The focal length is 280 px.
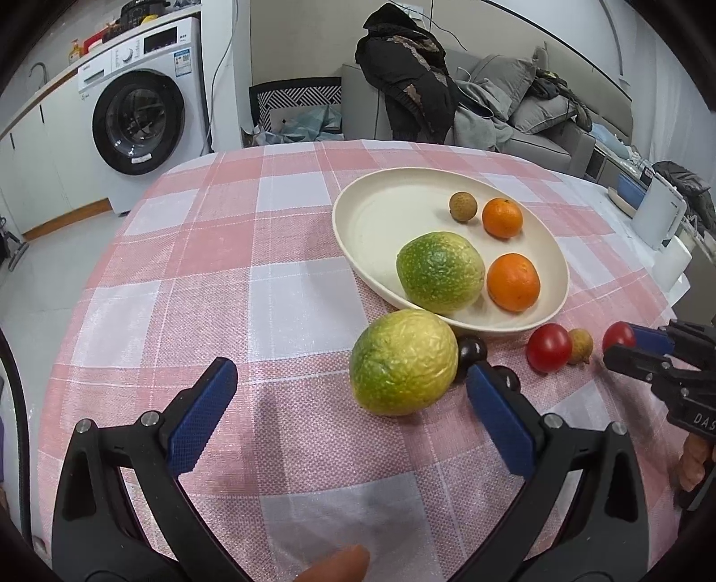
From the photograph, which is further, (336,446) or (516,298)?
(516,298)

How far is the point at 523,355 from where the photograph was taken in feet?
0.483

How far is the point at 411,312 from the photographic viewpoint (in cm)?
11.5

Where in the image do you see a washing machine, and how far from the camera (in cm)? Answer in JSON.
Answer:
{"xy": [143, 112], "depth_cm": 86.5}

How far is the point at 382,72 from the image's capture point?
0.699m

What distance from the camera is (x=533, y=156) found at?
99.1 cm

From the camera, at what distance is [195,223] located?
0.740ft

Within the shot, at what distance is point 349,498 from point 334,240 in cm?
17.6

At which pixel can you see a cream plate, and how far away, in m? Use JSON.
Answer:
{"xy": [381, 211], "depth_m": 0.233}

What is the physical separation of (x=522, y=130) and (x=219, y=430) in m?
1.600

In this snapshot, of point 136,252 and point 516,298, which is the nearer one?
point 516,298

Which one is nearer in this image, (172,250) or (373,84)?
(172,250)

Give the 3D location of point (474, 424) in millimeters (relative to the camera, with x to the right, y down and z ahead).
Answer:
(65, 75, 119)

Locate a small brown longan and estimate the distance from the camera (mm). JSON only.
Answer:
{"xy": [462, 206], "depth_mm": 221}

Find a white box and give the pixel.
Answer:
[660,215]

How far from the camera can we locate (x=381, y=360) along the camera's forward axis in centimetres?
10.2

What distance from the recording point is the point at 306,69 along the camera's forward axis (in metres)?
1.200

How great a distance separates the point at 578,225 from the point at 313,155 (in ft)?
1.232

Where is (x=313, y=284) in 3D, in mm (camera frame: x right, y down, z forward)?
(-24, 3, 182)

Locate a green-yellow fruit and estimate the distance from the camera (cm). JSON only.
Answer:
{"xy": [441, 272], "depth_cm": 13.6}

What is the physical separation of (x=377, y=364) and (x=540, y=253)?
0.643 feet

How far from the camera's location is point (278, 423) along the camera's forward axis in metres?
0.118
